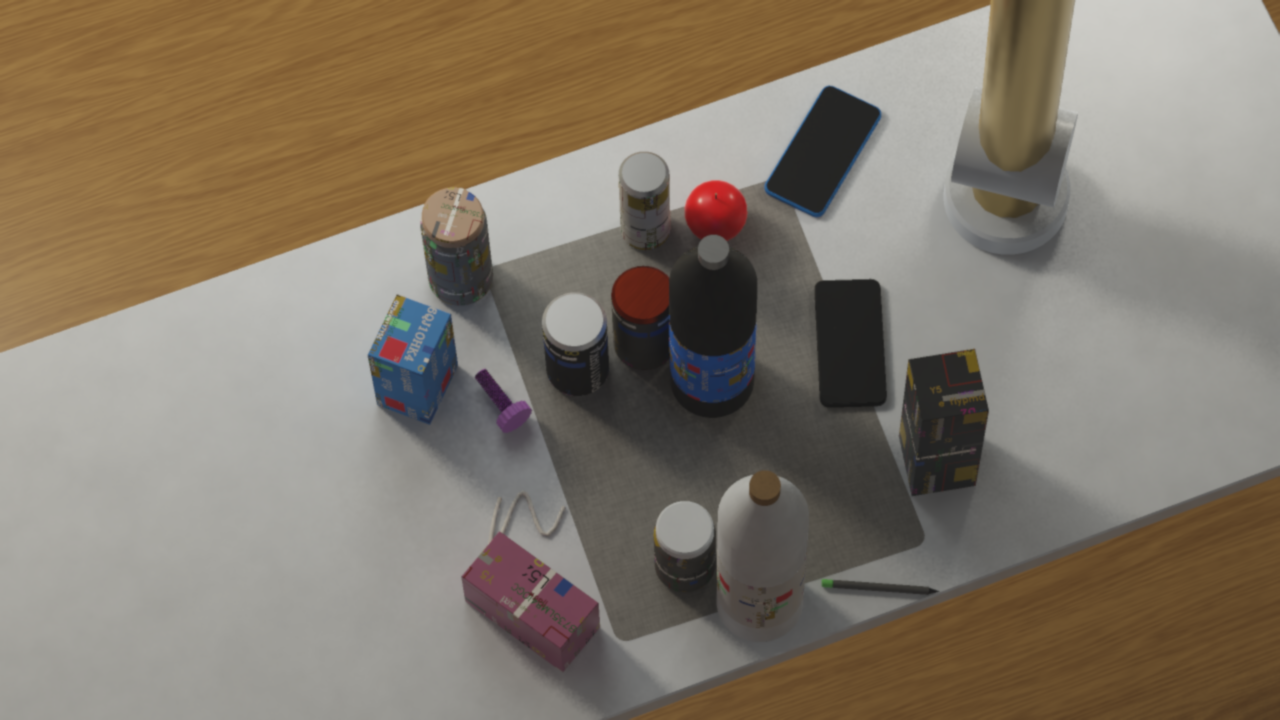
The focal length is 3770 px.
Q1. When you look at this photo, can you tell me which of the two, point [34, 335] or point [186, 392], is positioned farther away from the camera that took it?
A1. point [34, 335]

Q2. What's the 3D distance the bolt at [504, 404] to the bottle at [712, 328]? A rough figure will do.
A2. approx. 0.3 m

Q3. Is the bottle at [712, 328] less than 5 m from the camera? (yes/no)
A3. yes

Q4. Checking: how far is the bolt at [504, 404] from my camera right now? A rough figure will do.
A4. approx. 3.9 m

Q5. Quick sanity check: point [771, 674] more than 2.5 m out from the camera? (yes/no)
A5. yes

Q6. Out of point [473, 280] and point [732, 686], which is closer in?
A6. point [473, 280]

